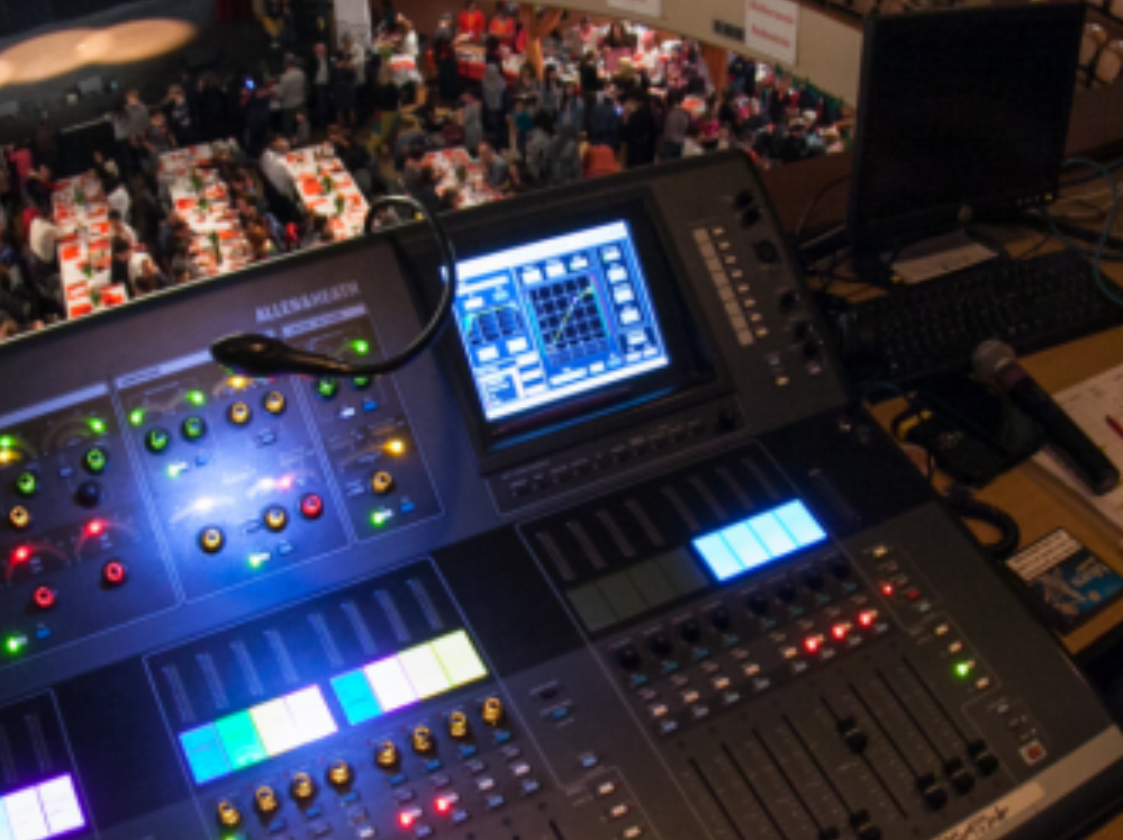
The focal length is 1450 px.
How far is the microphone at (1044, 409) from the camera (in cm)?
236.5
